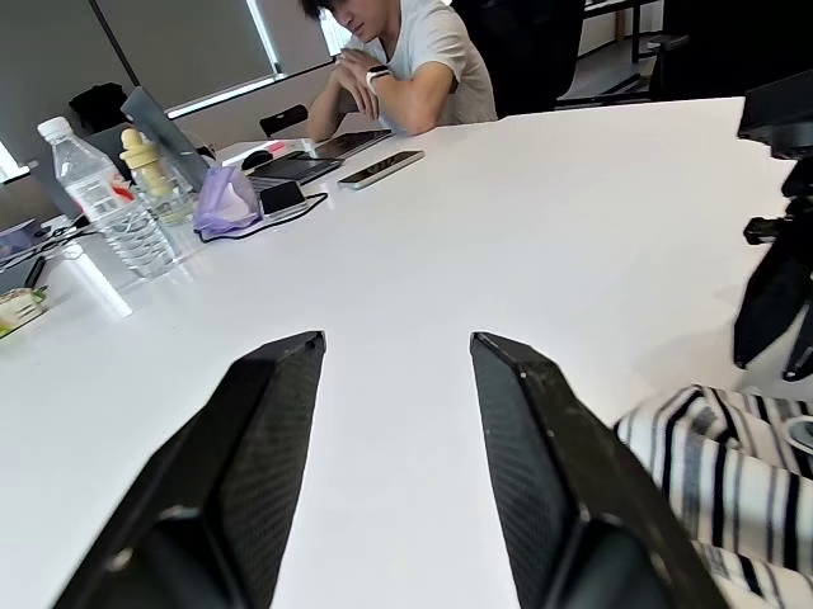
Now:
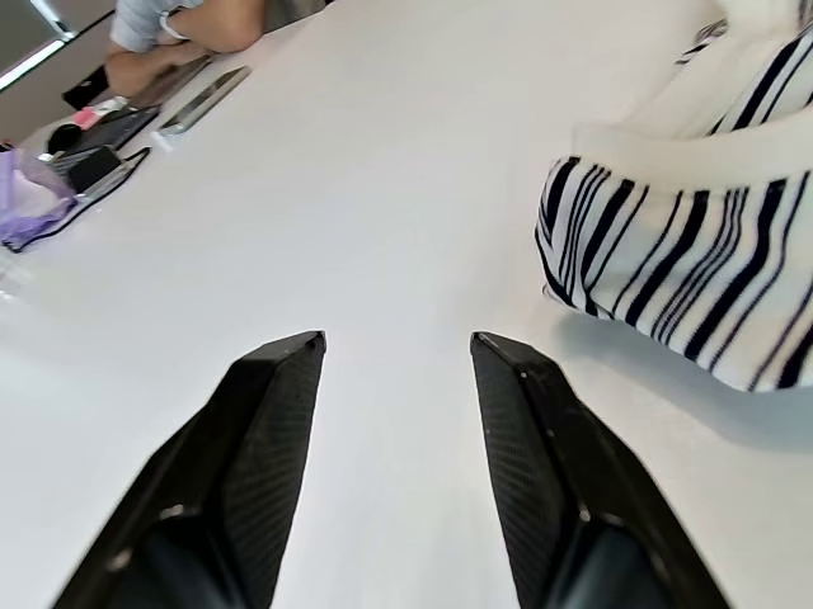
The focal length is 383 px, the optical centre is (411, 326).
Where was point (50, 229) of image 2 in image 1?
[235, 233]
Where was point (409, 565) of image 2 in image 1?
out of view
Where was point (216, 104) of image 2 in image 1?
[389, 175]
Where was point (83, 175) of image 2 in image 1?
[271, 199]
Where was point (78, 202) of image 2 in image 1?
[262, 219]
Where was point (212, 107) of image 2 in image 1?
[385, 176]
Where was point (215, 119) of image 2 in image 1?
[385, 187]
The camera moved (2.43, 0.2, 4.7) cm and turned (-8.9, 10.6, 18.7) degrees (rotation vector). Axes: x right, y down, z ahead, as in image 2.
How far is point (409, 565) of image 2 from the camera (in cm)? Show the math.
Match in image 1: out of view, so can't triangulate
Depth ≈ 12.7 cm
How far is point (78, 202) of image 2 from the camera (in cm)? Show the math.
Match in image 1: (262, 219)
Lens distortion: small
With the camera's turn undone = (262, 219) rotated by (8.9, -10.6, -18.7) degrees = (121, 213)
Shift in x = 121 - 78 = 43 px
Pixels from centre = 121 - 411 = -290 px
Depth = (focal length · move right - pixels from centre · move ahead) / shift = (383 · 2.43 - (-290) · 4.7) / 43 = (930.69 - (-1363)) / 43 = 2293.69 / 43 = 53.3 cm
